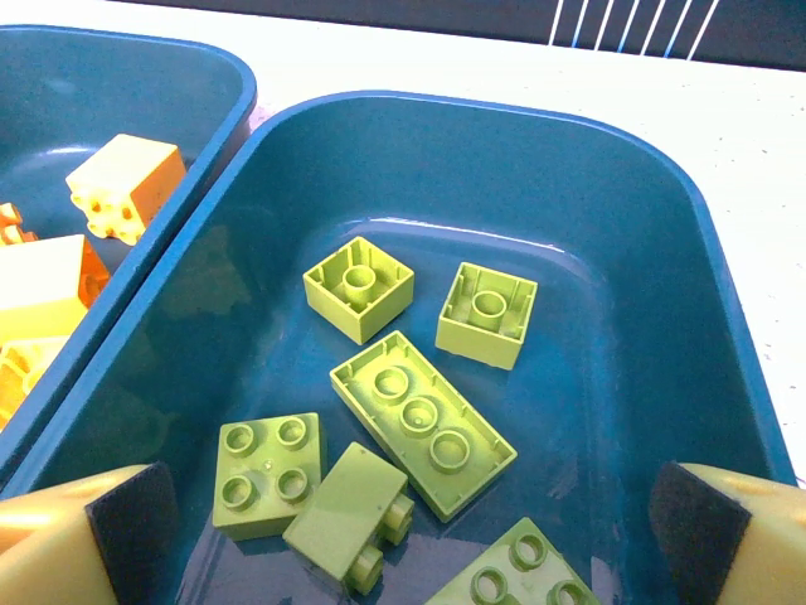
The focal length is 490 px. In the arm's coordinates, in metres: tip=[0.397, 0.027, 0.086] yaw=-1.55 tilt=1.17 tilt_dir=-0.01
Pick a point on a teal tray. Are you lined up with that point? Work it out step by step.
Teal tray: pixel (655, 252)
Where the gripper would land if lowered straight down: (398, 579)
Offset right in the picture ≈ 0.095 m
Offset up in the picture ≈ 0.101 m
Picture right, in the arm's axes = (cos(yaw), sin(yaw)) = (cos(-1.55), sin(-1.55)) = (0.021, -1.000)
Picture up, in the arm's axes = (-sin(yaw), cos(yaw)) = (1.000, 0.021)
Move = offset right × picture right + offset up × picture up = 0.095 × (0.021, -1.000) + 0.101 × (1.000, 0.021) = (0.103, -0.093) m
New position = tip + move = (0.397, 0.027) + (0.103, -0.093) = (0.500, -0.066) m
Length of the move = √(0.103² + (-0.093)²) = 0.139 m
Lined up (within 0.02 m)? 0.139 ≥ 0.02, so no
